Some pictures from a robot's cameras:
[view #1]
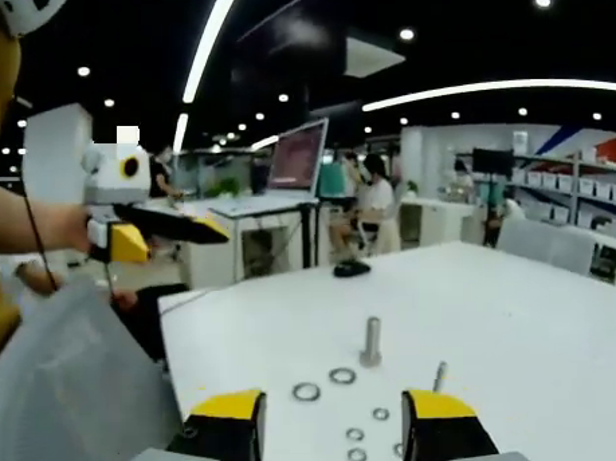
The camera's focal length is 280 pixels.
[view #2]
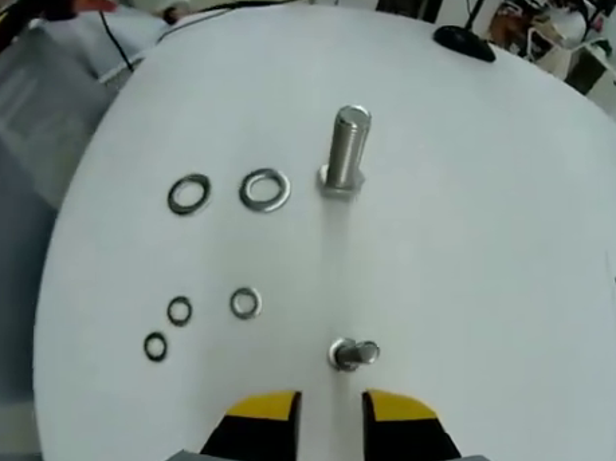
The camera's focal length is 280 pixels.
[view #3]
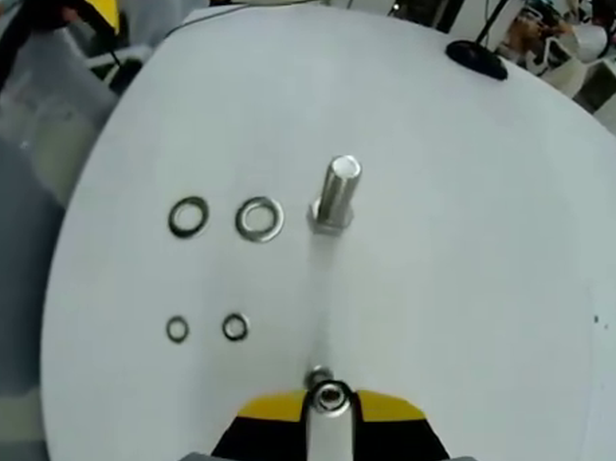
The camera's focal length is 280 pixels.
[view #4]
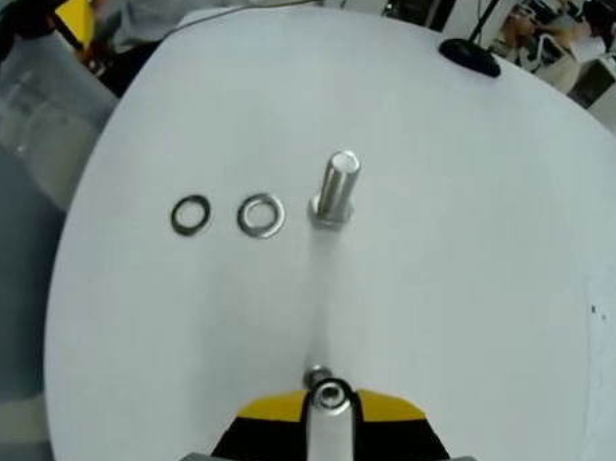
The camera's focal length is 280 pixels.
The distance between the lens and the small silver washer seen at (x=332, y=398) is 0.11 metres.
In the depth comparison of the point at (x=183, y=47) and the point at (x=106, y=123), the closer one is the point at (x=106, y=123).
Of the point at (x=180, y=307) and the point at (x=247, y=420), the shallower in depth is the point at (x=247, y=420).
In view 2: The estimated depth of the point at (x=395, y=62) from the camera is 0.29 metres.
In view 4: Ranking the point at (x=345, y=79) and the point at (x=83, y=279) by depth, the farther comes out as the point at (x=345, y=79).
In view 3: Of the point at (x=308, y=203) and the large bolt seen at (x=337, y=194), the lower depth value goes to the large bolt seen at (x=337, y=194).
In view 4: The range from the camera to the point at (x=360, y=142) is 0.25 metres.
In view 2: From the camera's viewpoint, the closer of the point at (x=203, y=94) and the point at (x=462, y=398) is the point at (x=462, y=398).
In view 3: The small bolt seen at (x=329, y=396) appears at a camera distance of 0.11 metres.
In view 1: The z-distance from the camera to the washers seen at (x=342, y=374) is 0.34 metres.
